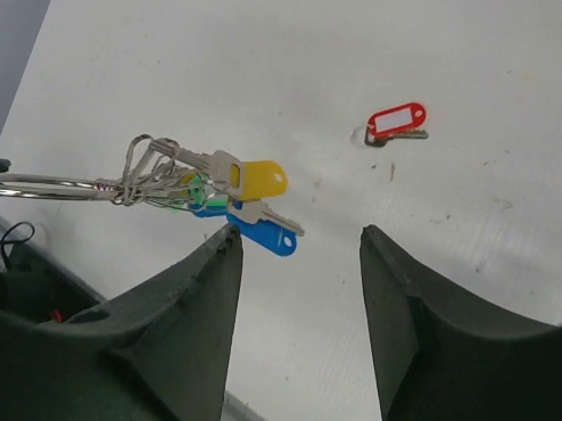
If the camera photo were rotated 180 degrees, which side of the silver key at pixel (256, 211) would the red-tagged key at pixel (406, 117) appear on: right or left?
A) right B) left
B
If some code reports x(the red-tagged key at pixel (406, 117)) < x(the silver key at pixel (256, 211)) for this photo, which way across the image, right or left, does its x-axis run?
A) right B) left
B
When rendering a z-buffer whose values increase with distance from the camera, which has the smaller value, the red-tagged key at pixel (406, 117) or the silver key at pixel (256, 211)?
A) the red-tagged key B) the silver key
B
